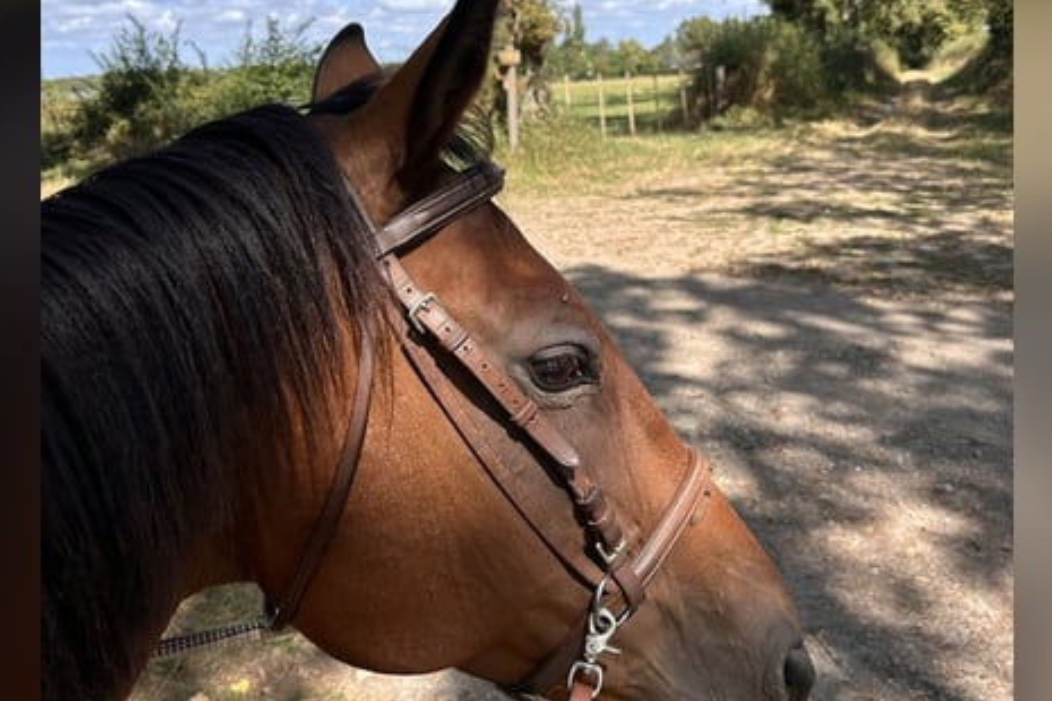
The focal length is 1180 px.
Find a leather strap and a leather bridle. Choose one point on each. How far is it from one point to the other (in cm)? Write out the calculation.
Leather strap: at (510, 405), depth: about 94.0 cm
Leather bridle: at (523, 423), depth: about 94.9 cm
Difference in the image plane: about 1.9 cm
Depth difference = 94.9 - 94.0 = 0.9 cm
Straight-line distance = sqrt(difference in the image plane^2 + depth difference^2) = sqrt(1.9^2 + 0.9^2) = 2.1 cm
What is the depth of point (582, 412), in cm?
100.0
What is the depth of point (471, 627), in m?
1.025
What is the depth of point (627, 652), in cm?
106.5
